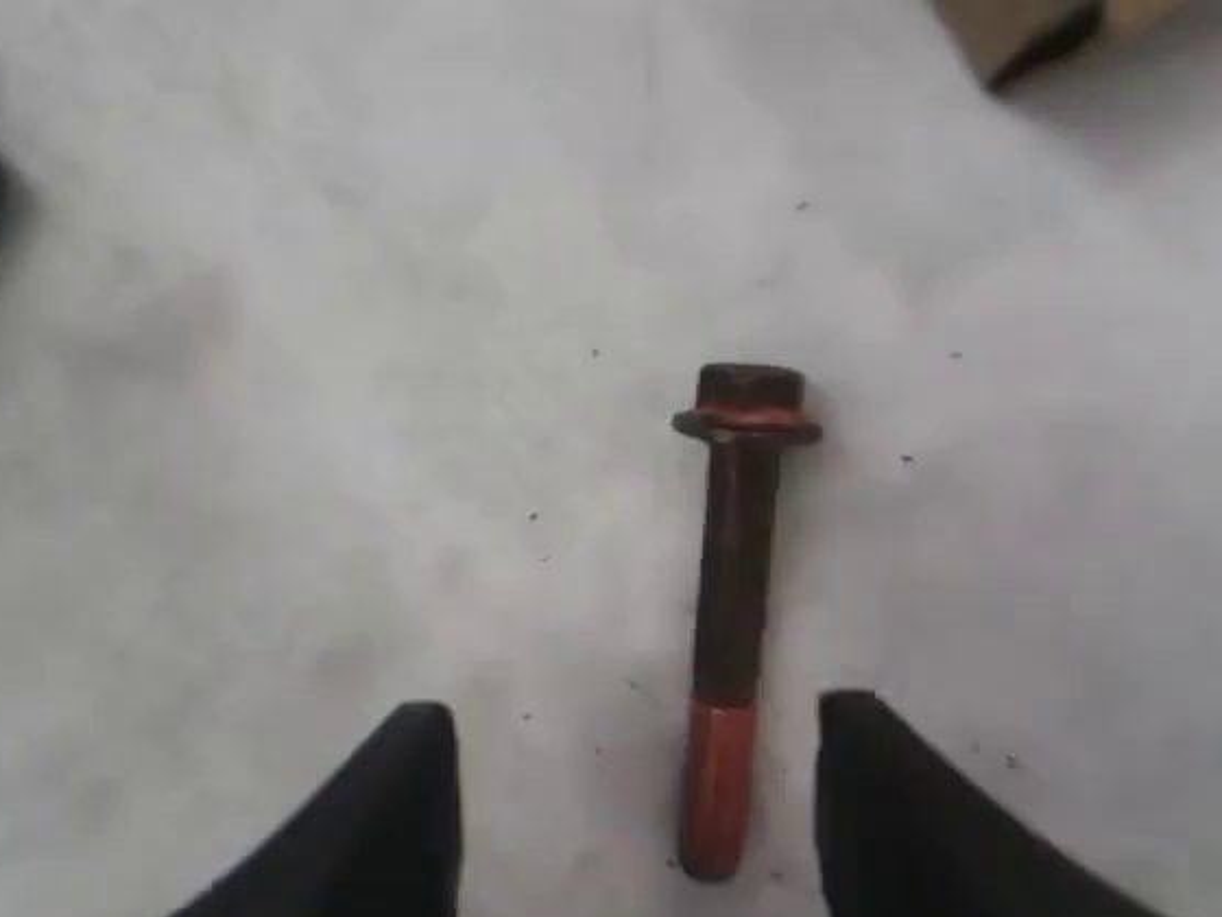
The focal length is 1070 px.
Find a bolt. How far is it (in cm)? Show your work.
Location: (736, 623)
Edge pixels: (748, 365), (750, 832)
Size in the image = sqrt((750 - 748)**2 + (832 - 365)**2) = 467 px
True size ~ 7.1 cm
Distance = focal length * true size / size in the image = 1070 * 7.1 / 467 = 16.3 cm
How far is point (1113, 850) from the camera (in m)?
0.160
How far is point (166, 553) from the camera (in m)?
0.166
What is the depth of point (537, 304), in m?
0.160
